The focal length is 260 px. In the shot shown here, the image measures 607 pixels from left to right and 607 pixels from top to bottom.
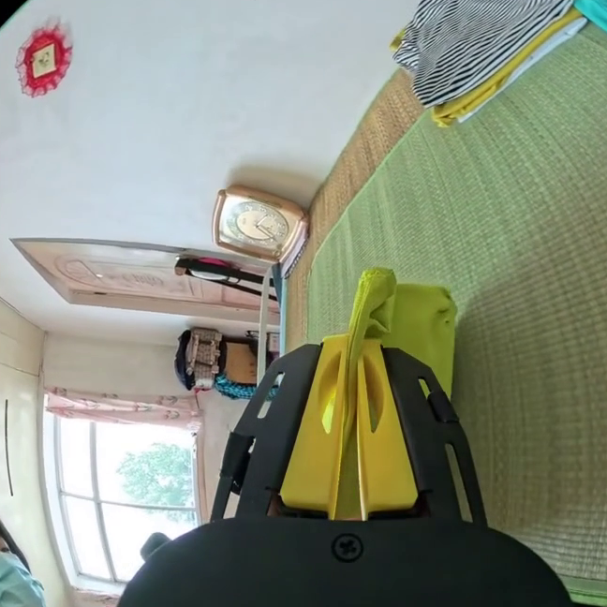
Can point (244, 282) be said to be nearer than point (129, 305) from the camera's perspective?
Yes

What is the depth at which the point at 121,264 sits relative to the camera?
4.532 feet

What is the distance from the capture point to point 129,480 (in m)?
2.213

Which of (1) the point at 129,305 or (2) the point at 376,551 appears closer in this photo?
(2) the point at 376,551

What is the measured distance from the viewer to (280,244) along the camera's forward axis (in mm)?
1130

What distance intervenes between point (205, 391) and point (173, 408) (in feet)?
1.297

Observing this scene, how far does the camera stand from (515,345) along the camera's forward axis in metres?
0.201

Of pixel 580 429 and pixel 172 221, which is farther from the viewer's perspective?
pixel 172 221

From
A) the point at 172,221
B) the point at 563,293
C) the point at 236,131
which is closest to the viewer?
the point at 563,293

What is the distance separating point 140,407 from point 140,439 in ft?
1.369

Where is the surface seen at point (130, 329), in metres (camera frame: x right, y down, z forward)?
(-1.695, 0.189, 2.301)

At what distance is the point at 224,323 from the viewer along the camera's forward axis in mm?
2206

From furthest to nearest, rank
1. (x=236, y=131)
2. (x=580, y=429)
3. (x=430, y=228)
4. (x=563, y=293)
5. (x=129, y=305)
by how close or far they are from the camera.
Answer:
(x=129, y=305)
(x=236, y=131)
(x=430, y=228)
(x=563, y=293)
(x=580, y=429)

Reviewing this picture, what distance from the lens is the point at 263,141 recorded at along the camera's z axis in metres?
0.738

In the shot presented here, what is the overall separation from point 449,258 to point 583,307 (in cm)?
19.1

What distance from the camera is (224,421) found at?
2632 millimetres

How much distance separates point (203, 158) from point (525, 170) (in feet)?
2.866

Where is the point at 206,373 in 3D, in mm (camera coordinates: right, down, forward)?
(-831, 560, 2112)

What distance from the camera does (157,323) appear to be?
218.0 centimetres

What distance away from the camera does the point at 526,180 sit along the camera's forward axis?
209 millimetres

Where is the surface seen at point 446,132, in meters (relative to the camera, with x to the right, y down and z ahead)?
(0.214, -0.288, 0.341)

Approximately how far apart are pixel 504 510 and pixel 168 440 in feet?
10.390

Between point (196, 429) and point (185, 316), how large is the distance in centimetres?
130.4
